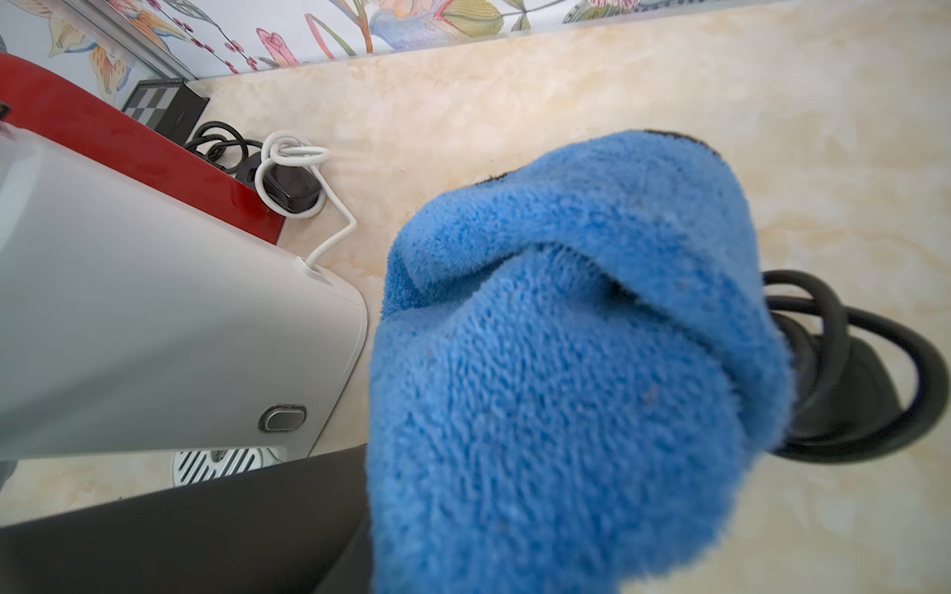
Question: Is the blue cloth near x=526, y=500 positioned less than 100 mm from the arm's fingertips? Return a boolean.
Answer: true

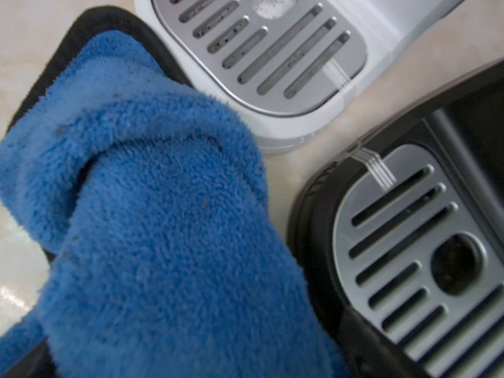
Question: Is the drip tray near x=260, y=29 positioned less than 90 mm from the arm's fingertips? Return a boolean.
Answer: false

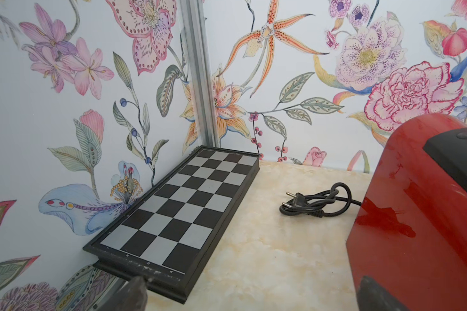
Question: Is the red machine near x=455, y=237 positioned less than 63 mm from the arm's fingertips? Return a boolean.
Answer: false

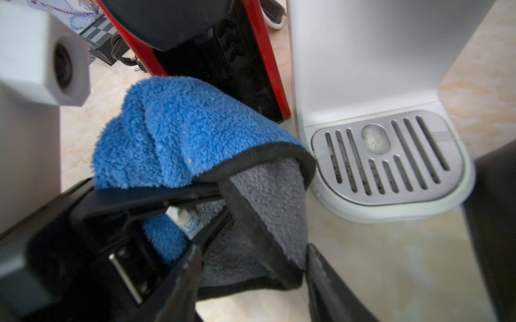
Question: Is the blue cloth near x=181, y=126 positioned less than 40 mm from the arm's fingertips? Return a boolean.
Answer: false

